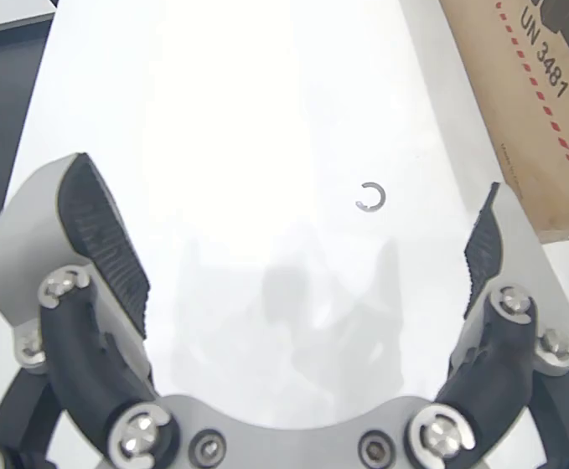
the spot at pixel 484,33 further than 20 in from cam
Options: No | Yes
No
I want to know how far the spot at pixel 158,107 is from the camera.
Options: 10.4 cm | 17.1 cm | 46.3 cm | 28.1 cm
28.1 cm
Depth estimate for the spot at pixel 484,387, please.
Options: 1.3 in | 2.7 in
2.7 in
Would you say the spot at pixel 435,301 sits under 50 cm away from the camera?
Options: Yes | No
Yes
